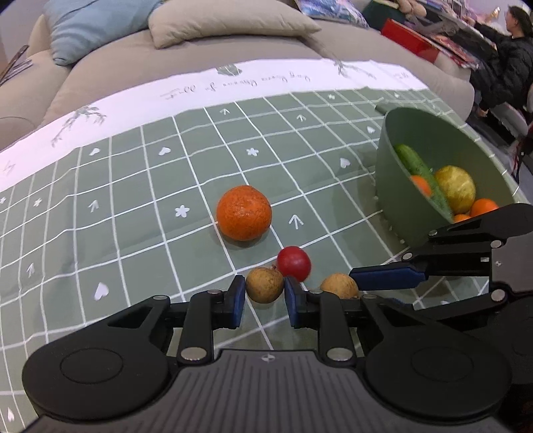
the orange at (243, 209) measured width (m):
0.04
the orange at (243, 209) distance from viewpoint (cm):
19
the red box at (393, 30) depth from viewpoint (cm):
74
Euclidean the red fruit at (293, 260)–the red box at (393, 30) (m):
1.16
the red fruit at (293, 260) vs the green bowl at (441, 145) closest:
red fruit
